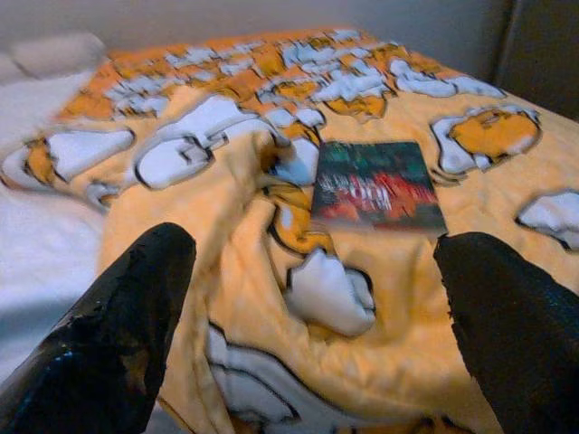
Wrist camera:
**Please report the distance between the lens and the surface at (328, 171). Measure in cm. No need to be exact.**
44

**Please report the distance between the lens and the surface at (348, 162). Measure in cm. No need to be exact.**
46

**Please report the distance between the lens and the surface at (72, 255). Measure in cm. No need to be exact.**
39

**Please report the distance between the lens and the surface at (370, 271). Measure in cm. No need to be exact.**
31

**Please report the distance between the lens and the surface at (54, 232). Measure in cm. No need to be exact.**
43

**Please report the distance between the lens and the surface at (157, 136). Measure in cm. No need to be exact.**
45

